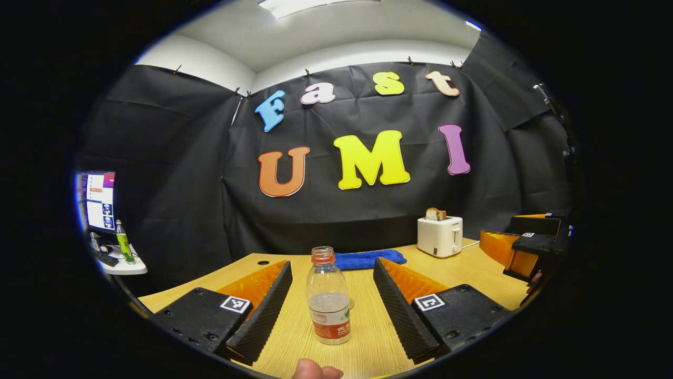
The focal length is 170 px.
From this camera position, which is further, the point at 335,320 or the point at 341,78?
the point at 341,78

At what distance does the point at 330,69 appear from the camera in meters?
0.90

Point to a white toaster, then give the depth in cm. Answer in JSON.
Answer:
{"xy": [439, 236], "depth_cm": 47.5}

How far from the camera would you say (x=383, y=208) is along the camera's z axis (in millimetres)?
736

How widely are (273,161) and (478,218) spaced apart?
3.614 feet

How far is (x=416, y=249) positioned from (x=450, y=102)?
93.8cm

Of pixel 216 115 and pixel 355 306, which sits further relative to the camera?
pixel 216 115

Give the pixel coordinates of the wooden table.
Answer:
(473,273)

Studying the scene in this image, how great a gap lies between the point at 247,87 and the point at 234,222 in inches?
57.89

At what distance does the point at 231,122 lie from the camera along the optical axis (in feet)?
3.11

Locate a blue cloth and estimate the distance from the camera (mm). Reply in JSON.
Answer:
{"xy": [368, 259], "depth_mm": 553}

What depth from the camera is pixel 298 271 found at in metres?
0.53

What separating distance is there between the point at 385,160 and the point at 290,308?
2.428 feet

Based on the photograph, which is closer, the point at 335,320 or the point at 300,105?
the point at 335,320

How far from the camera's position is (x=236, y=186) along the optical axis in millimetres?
815

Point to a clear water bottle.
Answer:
[328,297]

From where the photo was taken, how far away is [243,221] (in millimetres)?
798

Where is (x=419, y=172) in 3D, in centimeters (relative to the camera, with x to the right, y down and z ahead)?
(40.3, -11.1, 73.3)

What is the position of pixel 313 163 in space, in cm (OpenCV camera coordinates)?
(-10.3, -16.0, 77.5)

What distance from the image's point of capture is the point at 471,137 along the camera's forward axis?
2.045 ft

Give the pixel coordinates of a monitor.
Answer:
[99, 200]

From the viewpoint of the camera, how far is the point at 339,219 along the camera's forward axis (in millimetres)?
737
